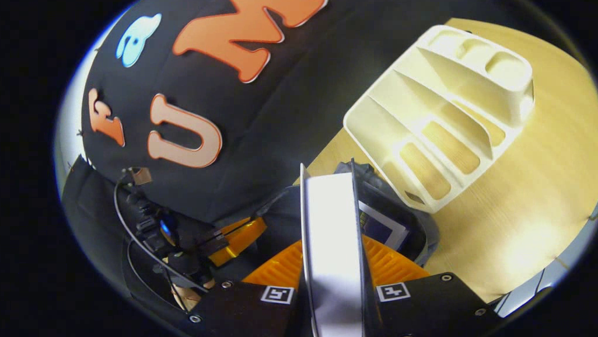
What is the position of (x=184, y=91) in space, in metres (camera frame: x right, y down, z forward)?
(-0.340, -0.239, 0.421)

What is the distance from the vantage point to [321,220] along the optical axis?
0.121m

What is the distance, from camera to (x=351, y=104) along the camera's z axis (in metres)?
0.582

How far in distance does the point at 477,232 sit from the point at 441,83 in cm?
35.8

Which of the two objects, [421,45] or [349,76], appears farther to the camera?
[349,76]

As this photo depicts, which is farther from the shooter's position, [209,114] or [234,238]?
[209,114]

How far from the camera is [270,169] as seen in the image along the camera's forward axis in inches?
27.40

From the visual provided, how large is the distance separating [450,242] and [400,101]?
33.3 centimetres

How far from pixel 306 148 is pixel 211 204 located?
0.471 m

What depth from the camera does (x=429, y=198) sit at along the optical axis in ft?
0.999

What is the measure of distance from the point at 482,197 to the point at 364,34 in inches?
21.97

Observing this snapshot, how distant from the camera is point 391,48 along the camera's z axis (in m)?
0.428

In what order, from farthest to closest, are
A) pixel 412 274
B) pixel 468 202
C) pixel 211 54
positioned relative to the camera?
pixel 211 54
pixel 468 202
pixel 412 274

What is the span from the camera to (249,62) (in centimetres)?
41.1

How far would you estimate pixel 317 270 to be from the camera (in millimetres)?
102

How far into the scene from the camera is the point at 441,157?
30.8 centimetres

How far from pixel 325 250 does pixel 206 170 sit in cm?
60.6

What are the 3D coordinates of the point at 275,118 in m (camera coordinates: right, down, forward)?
(-0.079, -0.177, 0.574)

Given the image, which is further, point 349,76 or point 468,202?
point 349,76

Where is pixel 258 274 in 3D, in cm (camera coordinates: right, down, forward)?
(-2.6, 6.9, 9.1)

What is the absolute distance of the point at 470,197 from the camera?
21.8 cm

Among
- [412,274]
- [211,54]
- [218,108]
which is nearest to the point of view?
[412,274]

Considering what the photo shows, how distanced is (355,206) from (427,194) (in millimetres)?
298
